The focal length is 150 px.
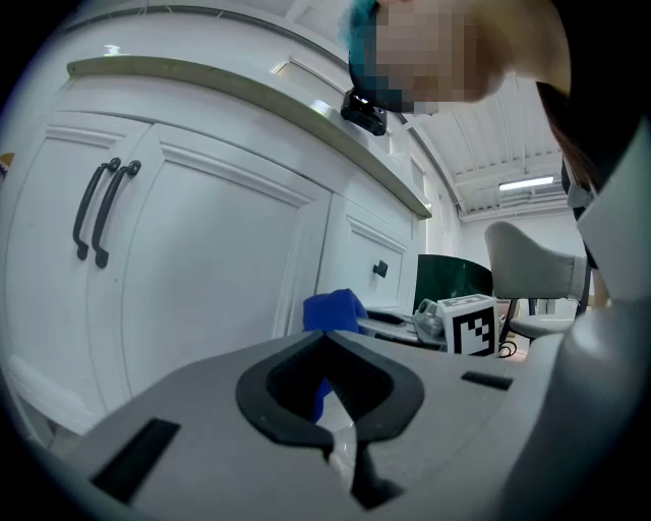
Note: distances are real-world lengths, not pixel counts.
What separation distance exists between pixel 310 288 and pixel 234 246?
11.9cm

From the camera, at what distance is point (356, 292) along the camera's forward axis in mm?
283

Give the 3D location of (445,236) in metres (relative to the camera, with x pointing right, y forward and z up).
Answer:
(2.348, 2.507, 0.425)

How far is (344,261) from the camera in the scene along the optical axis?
0.863 ft

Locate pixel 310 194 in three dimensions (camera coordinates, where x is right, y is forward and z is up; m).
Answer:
(-0.020, 0.229, 0.100)

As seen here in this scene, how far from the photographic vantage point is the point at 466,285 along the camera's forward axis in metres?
0.55

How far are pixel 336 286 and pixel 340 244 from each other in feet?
0.23

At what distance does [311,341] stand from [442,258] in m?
0.76

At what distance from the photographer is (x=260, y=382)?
0.05 m

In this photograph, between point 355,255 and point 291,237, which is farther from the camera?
point 355,255

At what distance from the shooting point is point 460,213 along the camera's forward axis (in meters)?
3.04

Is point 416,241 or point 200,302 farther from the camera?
point 416,241

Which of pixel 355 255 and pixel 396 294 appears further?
pixel 396 294

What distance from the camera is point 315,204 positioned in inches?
9.18

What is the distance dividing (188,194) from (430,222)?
273.7cm

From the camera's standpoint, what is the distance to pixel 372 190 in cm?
31.9

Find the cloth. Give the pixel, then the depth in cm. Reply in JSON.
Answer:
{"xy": [332, 311], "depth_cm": 16.1}

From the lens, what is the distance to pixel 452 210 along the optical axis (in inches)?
103.34
